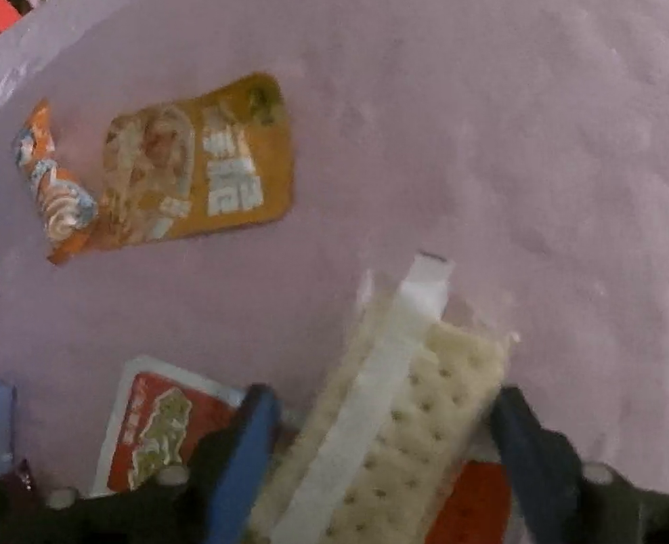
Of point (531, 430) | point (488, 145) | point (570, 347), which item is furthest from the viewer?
point (488, 145)

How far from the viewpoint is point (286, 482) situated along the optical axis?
4.03 inches

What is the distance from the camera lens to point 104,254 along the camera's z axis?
0.15m

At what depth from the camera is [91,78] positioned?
0.629 feet

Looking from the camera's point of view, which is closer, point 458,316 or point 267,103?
point 458,316

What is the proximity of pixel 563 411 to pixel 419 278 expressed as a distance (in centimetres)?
5.9

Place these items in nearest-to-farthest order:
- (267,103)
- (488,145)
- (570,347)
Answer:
(570,347) < (488,145) < (267,103)

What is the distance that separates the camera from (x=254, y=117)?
0.495 feet

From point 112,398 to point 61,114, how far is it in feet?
0.54

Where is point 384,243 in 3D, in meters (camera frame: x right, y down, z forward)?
(0.016, -0.009, 0.129)

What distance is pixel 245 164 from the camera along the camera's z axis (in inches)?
5.80

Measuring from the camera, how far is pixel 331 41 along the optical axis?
0.518 feet

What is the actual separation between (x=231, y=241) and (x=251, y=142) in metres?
0.04

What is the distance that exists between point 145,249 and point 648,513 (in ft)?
0.57

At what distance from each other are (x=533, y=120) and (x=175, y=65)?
164mm

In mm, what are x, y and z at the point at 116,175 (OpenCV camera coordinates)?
(-97, -42, 161)

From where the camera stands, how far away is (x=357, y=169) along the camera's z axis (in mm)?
138

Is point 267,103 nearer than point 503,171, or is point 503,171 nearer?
point 503,171

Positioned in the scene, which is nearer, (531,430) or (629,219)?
(531,430)

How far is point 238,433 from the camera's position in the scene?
0.09 meters

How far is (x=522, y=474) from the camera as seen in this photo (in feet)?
0.26

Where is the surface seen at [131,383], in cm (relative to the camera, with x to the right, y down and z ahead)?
(-7.6, 4.0, 13.5)

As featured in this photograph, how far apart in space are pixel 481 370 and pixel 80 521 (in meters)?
0.10
